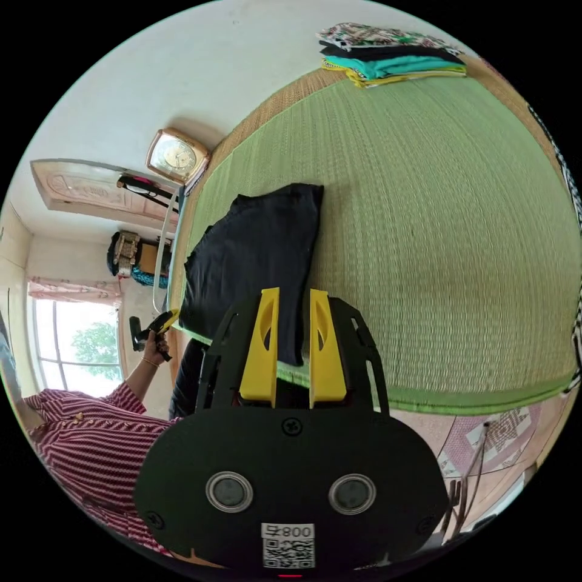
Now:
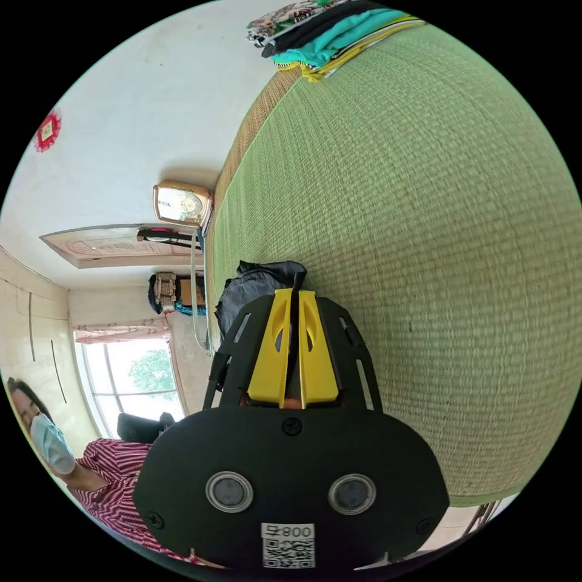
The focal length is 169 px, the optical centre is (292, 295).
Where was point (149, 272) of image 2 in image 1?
[114, 228]
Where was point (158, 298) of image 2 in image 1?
[117, 258]
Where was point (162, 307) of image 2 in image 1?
[119, 269]
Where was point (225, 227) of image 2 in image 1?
[221, 182]
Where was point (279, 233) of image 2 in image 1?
[296, 179]
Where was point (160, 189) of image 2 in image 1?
[163, 134]
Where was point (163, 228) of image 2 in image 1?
[145, 179]
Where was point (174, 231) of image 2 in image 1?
[155, 185]
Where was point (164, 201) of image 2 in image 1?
[161, 148]
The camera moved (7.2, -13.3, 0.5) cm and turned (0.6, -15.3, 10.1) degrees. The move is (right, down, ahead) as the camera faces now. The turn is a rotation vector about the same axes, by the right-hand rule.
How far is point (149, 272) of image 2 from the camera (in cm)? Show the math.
Match in image 1: (114, 228)
Lens distortion: too large to triangulate
Depth ≈ 197.8 cm
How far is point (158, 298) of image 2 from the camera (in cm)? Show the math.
Match in image 1: (117, 258)
Lens distortion: too large to triangulate
Depth ≈ 194.5 cm
